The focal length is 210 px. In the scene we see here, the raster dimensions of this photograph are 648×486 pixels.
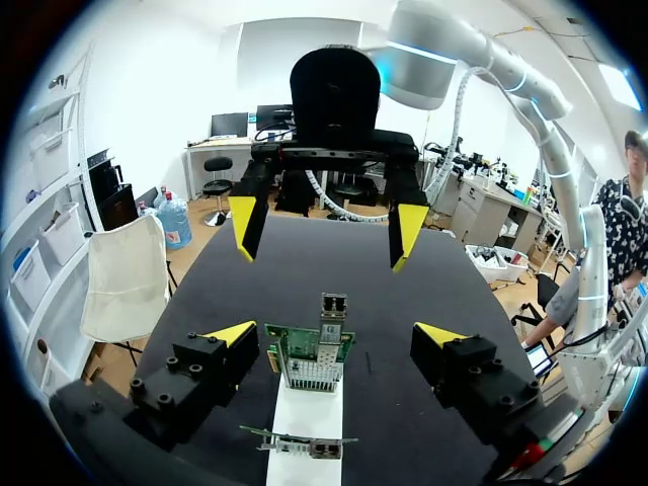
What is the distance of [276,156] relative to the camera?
162mm

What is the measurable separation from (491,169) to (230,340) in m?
3.160

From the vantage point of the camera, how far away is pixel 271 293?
35.8cm

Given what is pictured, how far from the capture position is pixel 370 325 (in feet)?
1.066

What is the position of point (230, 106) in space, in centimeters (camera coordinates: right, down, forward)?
(-148.2, -201.7, 229.1)

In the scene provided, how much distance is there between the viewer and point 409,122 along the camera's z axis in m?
2.355

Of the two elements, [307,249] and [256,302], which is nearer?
[256,302]

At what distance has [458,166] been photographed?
1.750 metres

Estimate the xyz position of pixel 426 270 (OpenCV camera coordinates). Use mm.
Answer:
(212, 53, 453)

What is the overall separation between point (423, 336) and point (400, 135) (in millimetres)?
158

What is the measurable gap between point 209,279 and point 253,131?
9.384ft

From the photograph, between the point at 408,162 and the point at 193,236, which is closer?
the point at 408,162

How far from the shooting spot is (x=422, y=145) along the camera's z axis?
248.0 centimetres

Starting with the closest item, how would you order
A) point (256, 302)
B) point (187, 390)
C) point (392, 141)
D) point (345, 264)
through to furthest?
point (187, 390) < point (392, 141) < point (256, 302) < point (345, 264)

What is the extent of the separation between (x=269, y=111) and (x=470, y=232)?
8.566ft

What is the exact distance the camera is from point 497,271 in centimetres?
149.9

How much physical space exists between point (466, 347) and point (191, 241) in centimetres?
209.5

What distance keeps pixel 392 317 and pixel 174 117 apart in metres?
2.766

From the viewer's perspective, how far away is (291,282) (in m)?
0.385

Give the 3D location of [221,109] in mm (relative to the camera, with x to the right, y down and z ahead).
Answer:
(-1632, -1998, 2288)

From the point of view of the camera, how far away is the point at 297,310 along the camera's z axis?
0.335 meters

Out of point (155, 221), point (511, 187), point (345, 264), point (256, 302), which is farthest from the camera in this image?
point (511, 187)
